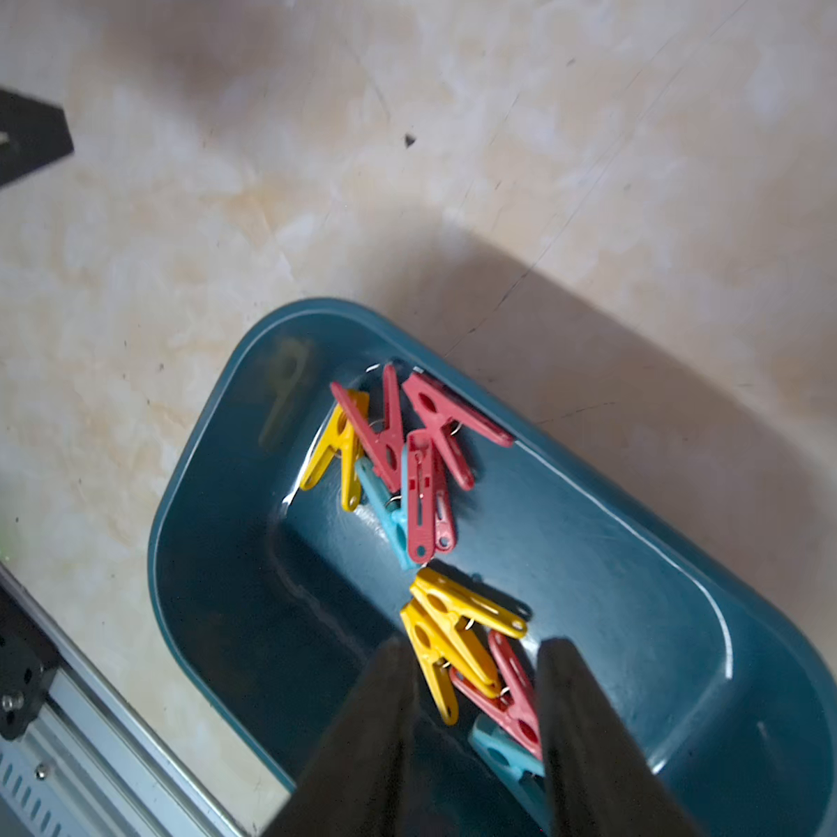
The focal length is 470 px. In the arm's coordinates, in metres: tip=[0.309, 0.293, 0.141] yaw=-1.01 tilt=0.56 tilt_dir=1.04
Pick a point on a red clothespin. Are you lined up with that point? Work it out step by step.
Red clothespin: pixel (439, 408)
Spot straight below the gripper: (545, 539)
Error right in the image ~ -0.047 m
Error up in the image ~ 0.055 m
Image right, in the arm's axes = (cos(yaw), sin(yaw)) = (cos(-1.01), sin(-1.01)) = (0.532, -0.847)
Image up, in the arm's axes = (-sin(yaw), cos(yaw)) = (0.847, 0.532)
Move = error right * image right + error up * image up = -0.047 * (0.532, -0.847) + 0.055 * (0.847, 0.532) = (0.022, 0.069) m
Goal = tip + move = (0.309, 0.293) + (0.022, 0.069) = (0.331, 0.362) m
Length of the move = sqrt(0.022**2 + 0.069**2) = 0.072 m
Lined up (within 0.02 m)? 0.072 >= 0.02, so no
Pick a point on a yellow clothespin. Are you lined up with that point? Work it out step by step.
Yellow clothespin: pixel (336, 440)
Spot straight below the gripper: (545, 539)
Error right in the image ~ -0.102 m
Error up in the image ~ 0.041 m
Image right, in the arm's axes = (cos(yaw), sin(yaw)) = (cos(-1.01), sin(-1.01)) = (0.532, -0.847)
Image up, in the arm's axes = (-sin(yaw), cos(yaw)) = (0.847, 0.532)
Move = error right * image right + error up * image up = -0.102 * (0.532, -0.847) + 0.041 * (0.847, 0.532) = (-0.020, 0.108) m
Goal = tip + move = (0.309, 0.293) + (-0.020, 0.108) = (0.289, 0.401) m
Length of the move = sqrt((-0.020)**2 + 0.108**2) = 0.110 m
Lined up (within 0.02 m)? 0.110 >= 0.02, so no
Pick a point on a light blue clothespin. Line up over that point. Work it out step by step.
Light blue clothespin: pixel (388, 510)
Spot straight below the gripper: (545, 539)
Error right in the image ~ -0.074 m
Error up in the image ~ 0.010 m
Image right, in the arm's axes = (cos(yaw), sin(yaw)) = (cos(-1.01), sin(-1.01)) = (0.532, -0.847)
Image up, in the arm's axes = (-sin(yaw), cos(yaw)) = (0.847, 0.532)
Move = error right * image right + error up * image up = -0.074 * (0.532, -0.847) + 0.010 * (0.847, 0.532) = (-0.031, 0.068) m
Goal = tip + move = (0.309, 0.293) + (-0.031, 0.068) = (0.278, 0.361) m
Length of the move = sqrt((-0.031)**2 + 0.068**2) = 0.075 m
Lined up to begin with (within 0.02 m)? 0.075 >= 0.02, so no
